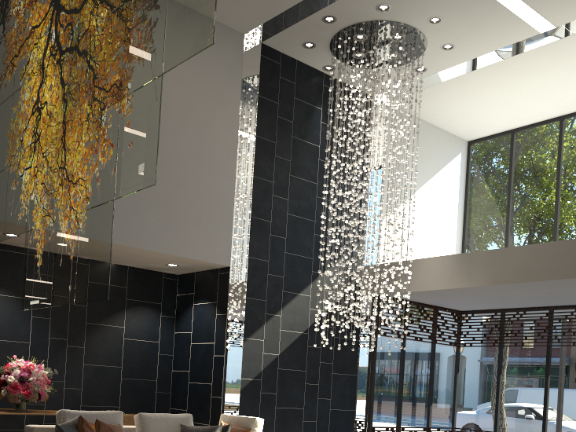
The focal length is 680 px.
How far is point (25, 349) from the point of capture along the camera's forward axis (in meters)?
8.41

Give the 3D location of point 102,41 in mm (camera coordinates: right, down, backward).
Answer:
(-1110, -1010, -4362)

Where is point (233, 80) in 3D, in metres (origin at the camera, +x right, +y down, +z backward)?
(-0.73, -1.74, -9.71)

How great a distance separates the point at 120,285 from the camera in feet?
31.1

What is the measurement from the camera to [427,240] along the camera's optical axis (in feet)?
39.8

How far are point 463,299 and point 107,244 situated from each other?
8.17m

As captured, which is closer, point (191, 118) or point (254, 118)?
point (191, 118)

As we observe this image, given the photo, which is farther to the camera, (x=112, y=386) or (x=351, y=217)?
(x=351, y=217)

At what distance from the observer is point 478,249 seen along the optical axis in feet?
41.2

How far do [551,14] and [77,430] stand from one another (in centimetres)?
742

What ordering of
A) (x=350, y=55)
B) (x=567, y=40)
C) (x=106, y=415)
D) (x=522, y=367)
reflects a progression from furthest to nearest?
1. (x=522, y=367)
2. (x=350, y=55)
3. (x=567, y=40)
4. (x=106, y=415)

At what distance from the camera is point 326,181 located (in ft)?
34.9

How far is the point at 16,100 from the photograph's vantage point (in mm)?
5430

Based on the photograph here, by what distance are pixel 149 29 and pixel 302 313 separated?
258 inches

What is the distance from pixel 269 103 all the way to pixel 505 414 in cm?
642

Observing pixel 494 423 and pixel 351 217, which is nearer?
pixel 351 217

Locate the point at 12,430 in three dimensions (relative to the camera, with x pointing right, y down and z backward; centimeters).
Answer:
(-349, 265, -808)

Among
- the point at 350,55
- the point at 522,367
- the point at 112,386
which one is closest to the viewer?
the point at 112,386

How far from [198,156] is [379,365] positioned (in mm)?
4476

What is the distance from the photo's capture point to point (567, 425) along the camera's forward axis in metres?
10.5

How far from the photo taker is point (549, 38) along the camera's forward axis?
9.70m

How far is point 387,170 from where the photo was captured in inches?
458

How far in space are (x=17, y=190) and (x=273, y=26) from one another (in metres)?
5.40
